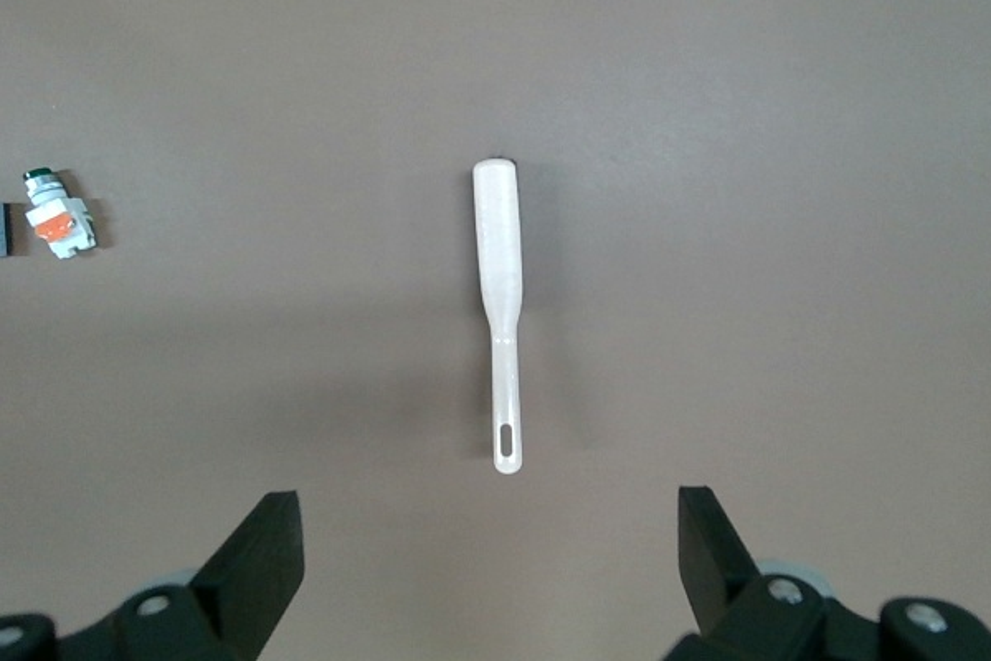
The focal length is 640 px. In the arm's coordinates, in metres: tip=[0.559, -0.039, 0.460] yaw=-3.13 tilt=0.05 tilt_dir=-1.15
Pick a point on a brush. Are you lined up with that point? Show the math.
Brush: pixel (501, 313)
Where the gripper would land: (526, 293)
Gap right in the image ≈ -0.021 m
Gap up in the image ≈ -0.012 m
Image right, in the arm's axes = (cos(yaw), sin(yaw)) = (cos(-3.13), sin(-3.13)) = (-1.000, -0.012)
Image up, in the arm's axes = (-sin(yaw), cos(yaw)) = (0.012, -1.000)
Move = gap right * image right + gap up * image up = -0.021 * (-1.000, -0.012) + (-0.012) * (0.012, -1.000) = (0.021, 0.012) m
Goal = tip + move = (0.559, -0.039) + (0.021, 0.012) = (0.580, -0.027) m
Distance to move = sqrt(0.021^2 + 0.012^2) = 0.024 m
Lined up (within 0.02 m)? 0.024 >= 0.02, so no
